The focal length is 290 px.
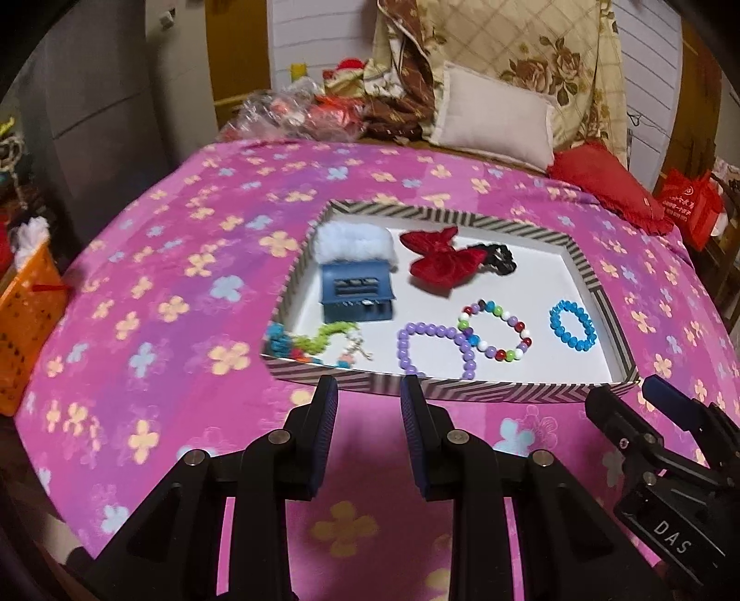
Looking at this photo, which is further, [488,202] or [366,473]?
[488,202]

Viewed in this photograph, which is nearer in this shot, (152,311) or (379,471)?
(379,471)

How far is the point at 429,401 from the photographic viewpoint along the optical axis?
0.208 metres

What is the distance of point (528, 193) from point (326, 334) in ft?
1.413

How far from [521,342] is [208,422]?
280 mm

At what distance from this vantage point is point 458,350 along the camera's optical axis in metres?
0.237

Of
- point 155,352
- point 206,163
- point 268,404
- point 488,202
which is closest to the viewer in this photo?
point 268,404

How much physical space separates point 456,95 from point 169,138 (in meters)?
1.525

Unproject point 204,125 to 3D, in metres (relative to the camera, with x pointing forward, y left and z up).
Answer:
(1.073, 0.880, 0.981)

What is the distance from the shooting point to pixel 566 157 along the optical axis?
62.8 cm

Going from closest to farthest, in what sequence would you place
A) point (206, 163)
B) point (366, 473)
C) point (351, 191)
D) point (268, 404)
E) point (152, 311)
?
1. point (366, 473)
2. point (268, 404)
3. point (152, 311)
4. point (351, 191)
5. point (206, 163)

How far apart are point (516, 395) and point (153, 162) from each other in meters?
1.522

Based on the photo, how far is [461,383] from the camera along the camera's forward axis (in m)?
0.178

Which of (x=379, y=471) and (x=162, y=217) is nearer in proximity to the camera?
(x=379, y=471)

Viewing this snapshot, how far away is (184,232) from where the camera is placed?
37.0 cm

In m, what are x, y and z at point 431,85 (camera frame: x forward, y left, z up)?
(0.721, -0.206, 0.758)

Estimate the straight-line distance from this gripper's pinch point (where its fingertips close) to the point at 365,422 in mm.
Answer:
82

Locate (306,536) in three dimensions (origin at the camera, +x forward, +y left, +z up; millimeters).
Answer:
(140, 42, -148)

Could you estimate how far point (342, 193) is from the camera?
43.3cm

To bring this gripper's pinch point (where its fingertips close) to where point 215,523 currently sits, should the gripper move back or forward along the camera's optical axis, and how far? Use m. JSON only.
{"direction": "back", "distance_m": 0.079}

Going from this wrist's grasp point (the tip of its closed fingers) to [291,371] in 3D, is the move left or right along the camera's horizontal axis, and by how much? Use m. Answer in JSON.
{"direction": "left", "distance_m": 0.057}

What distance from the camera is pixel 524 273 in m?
0.306

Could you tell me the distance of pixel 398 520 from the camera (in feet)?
0.489

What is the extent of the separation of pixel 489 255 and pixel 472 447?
261 mm

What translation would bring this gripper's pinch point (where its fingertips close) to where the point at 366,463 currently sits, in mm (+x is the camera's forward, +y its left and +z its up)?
(47, 2, -71)

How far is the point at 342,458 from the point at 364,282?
154 millimetres

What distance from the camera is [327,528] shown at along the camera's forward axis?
145mm
